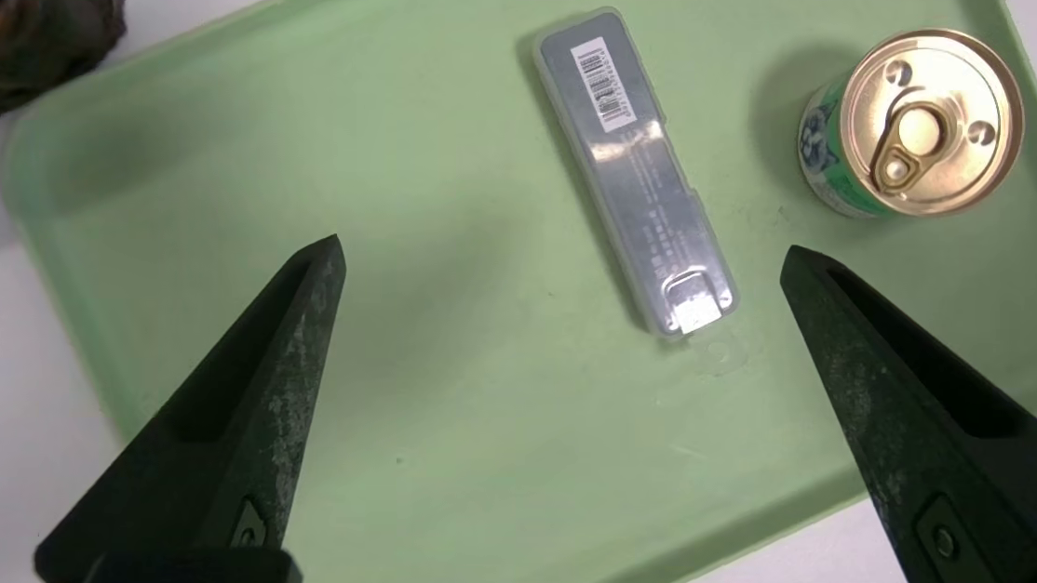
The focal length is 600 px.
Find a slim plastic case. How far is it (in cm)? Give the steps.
Pixel: (637, 173)
Edges: (571, 22), (699, 328)
Apparent span = √((699 − 571)² + (328 − 22)²) = 332 px
Actual span ≈ 12.4 cm
Distance = focal length × actual span ÷ apparent span = 600 × 12.4 ÷ 332 = 22.4 cm
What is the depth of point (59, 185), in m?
0.231
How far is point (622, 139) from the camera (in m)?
0.224
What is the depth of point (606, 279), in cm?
23.9
